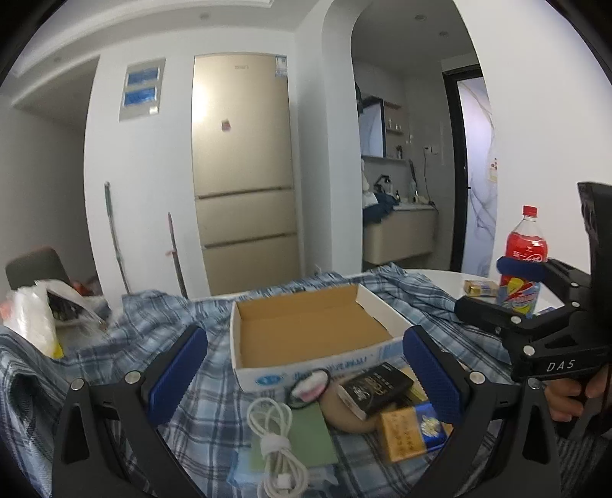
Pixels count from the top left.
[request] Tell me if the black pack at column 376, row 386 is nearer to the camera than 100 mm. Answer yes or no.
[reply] no
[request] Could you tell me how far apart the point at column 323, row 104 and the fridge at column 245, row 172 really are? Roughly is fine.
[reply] approximately 706 mm
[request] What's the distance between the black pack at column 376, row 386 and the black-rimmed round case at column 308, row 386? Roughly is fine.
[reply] approximately 69 mm
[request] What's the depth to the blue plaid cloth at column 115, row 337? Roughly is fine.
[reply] approximately 266 mm
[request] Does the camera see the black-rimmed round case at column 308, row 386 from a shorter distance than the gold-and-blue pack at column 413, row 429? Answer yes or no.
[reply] no
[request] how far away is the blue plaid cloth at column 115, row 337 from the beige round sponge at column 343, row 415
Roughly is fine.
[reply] approximately 350 mm
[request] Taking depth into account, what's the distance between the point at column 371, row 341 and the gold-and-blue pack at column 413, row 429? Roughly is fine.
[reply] approximately 186 mm
